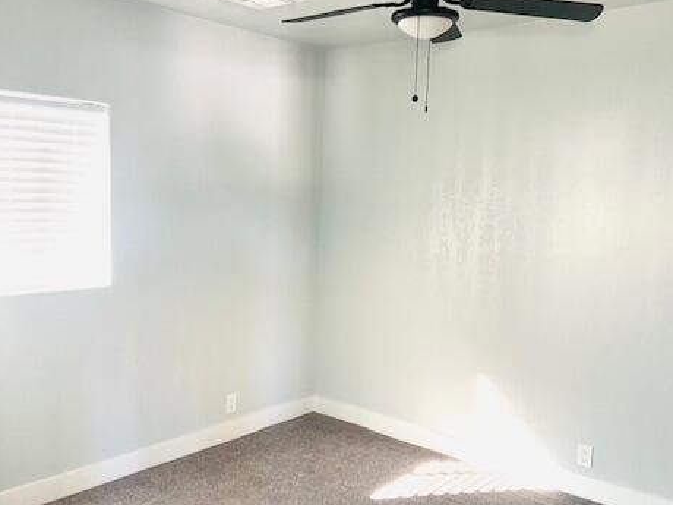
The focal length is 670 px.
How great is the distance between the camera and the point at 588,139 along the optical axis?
3559 millimetres

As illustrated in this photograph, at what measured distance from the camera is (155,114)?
368 centimetres

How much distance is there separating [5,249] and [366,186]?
229cm

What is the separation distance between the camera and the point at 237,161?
13.7 ft

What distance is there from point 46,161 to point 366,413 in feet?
8.58

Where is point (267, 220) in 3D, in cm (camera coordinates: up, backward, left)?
(21, -443, 46)

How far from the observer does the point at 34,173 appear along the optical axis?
10.6 ft

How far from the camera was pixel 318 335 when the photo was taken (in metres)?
4.86

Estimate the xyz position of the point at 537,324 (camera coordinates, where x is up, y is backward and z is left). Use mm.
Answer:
(-401, -3791, -1126)

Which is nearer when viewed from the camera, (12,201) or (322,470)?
(12,201)

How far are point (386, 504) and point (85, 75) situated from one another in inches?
105

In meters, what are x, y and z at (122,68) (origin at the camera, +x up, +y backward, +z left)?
(0.97, -3.50, 1.12)

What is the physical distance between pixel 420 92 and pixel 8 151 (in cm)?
239

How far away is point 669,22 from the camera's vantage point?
328 cm

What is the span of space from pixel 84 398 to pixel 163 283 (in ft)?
2.47

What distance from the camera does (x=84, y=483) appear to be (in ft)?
11.5

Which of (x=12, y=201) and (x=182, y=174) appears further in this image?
(x=182, y=174)

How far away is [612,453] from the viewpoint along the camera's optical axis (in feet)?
11.7

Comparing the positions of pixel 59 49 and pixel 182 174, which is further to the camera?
pixel 182 174

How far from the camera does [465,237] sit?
406 cm

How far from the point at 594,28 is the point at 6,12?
113 inches
